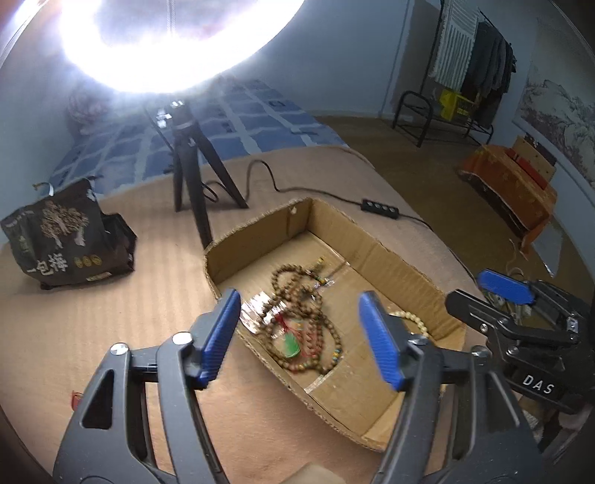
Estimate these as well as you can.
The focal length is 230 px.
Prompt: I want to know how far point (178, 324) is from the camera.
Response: It's roughly 8.7 in from the lens.

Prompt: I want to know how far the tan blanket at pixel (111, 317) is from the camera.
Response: It's roughly 8.0 in from the lens.

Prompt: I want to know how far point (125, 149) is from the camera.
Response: It's roughly 19.3 in from the lens.

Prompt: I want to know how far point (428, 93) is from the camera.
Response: It's roughly 64.3 in from the lens.

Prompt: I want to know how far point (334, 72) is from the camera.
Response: It's roughly 52.7 in from the lens.

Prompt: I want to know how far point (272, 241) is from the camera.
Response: It's roughly 11.5 in from the lens.

